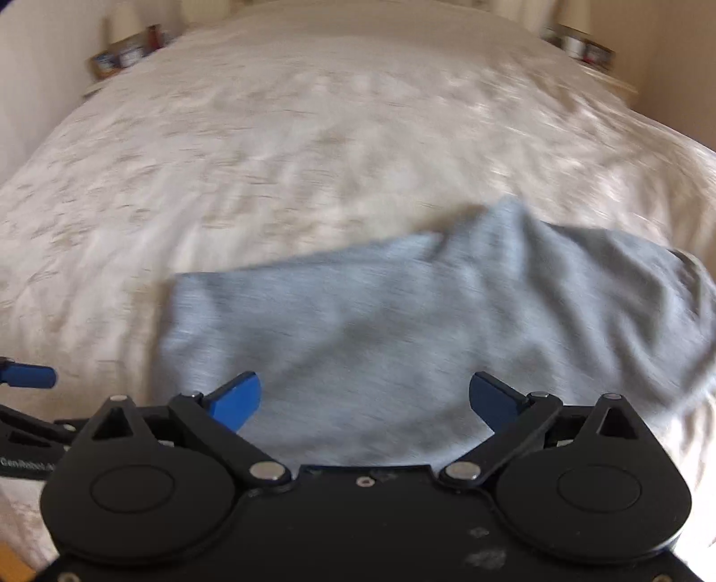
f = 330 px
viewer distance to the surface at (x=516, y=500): 5 cm
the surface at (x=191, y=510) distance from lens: 4 cm
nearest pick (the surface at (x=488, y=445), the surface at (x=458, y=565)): The surface at (x=458, y=565)
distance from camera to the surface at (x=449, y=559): 4 cm
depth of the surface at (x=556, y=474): 5 cm
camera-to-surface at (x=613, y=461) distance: 5 cm
